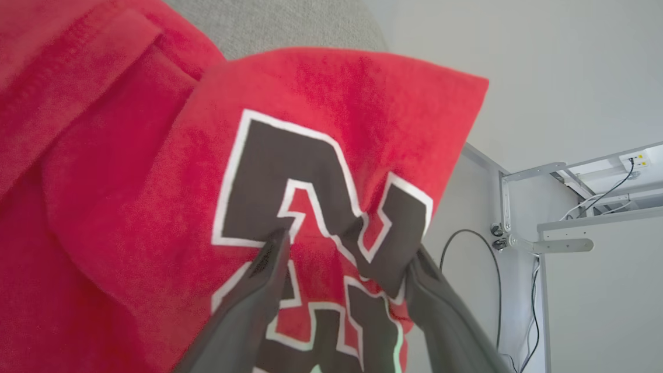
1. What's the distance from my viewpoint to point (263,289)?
Around 8.5 centimeters.
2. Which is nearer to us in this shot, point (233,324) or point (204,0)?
Point (233,324).
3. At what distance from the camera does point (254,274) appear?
Around 9.5 centimeters.
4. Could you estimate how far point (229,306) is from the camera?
Around 7.8 centimeters.
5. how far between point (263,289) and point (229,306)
Around 1.1 centimeters.
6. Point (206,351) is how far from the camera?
Around 6.5 centimeters.
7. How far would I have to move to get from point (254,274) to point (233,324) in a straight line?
Around 2.3 centimeters.
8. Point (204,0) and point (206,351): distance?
Around 20.3 centimeters.
